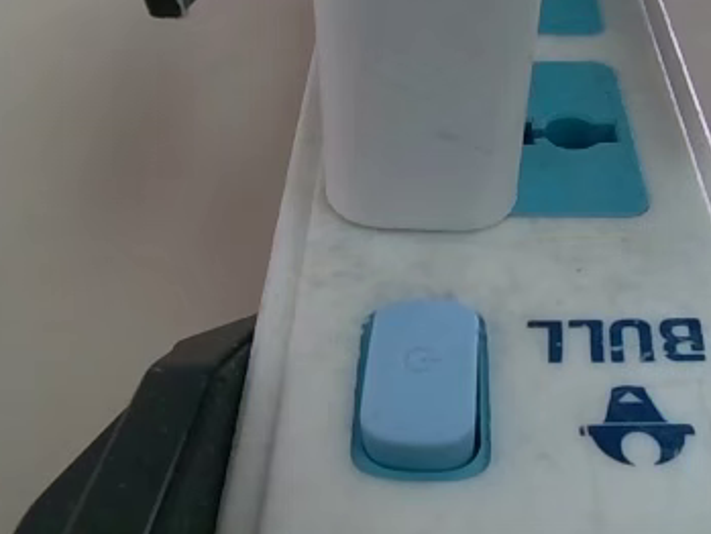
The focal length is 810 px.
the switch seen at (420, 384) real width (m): 0.012
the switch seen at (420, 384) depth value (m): 0.079
